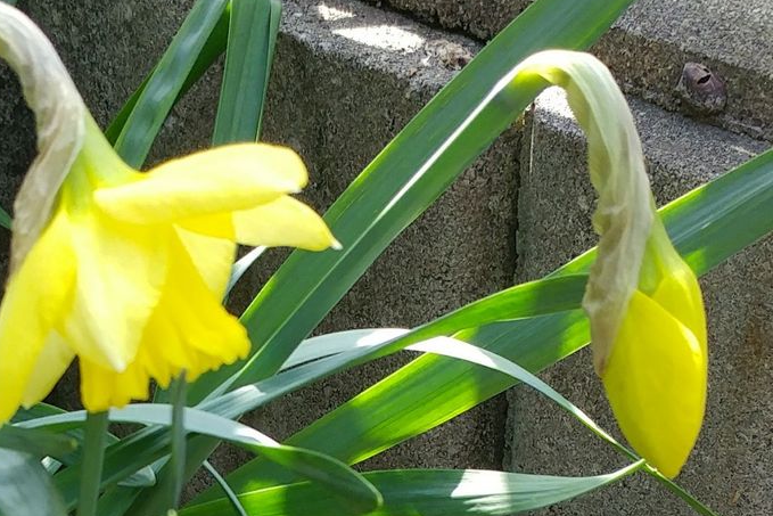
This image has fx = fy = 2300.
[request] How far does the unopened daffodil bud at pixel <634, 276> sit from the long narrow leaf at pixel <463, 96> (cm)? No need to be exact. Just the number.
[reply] 10
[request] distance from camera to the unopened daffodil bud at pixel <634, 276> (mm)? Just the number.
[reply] 395
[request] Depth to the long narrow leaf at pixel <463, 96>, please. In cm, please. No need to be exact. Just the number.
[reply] 48
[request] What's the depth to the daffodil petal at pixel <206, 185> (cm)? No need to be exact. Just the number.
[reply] 37
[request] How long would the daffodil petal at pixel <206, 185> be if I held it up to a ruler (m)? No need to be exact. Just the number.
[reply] 0.03
